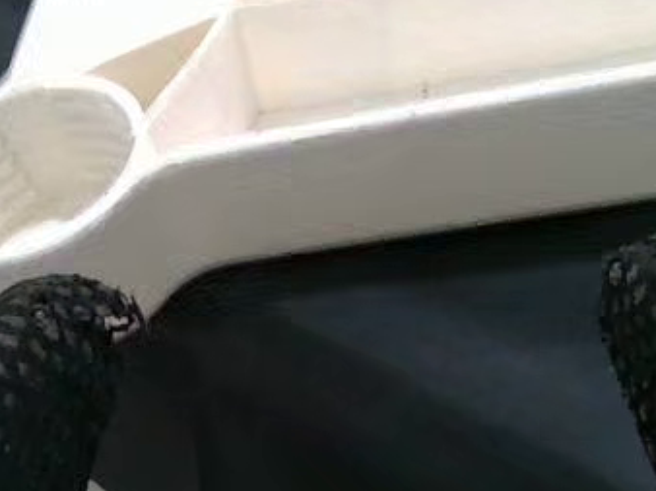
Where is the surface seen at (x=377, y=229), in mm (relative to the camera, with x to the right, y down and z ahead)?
(12, -3, 193)

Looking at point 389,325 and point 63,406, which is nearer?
point 63,406

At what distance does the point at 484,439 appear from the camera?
161 mm

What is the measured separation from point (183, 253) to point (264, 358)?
0.107ft

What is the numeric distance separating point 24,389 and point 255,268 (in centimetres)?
12.5

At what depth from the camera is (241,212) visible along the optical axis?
0.184 meters

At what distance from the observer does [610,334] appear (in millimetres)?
98

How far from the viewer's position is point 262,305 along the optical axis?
187 mm

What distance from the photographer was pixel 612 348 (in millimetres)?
98

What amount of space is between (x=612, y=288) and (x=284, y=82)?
0.532ft

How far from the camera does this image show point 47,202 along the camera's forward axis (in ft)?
0.687

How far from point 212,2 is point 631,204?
0.133 metres

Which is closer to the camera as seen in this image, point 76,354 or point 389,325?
point 76,354

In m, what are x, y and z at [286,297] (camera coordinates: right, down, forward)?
(-0.010, 0.013, 0.187)

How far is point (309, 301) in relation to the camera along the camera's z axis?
18.6cm

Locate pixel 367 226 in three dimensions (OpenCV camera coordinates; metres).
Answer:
(0.009, -0.004, 0.191)

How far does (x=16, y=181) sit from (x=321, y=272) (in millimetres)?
85

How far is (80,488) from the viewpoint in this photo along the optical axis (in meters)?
0.080

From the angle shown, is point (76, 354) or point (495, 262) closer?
point (76, 354)

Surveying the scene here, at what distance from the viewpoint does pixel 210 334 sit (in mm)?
189
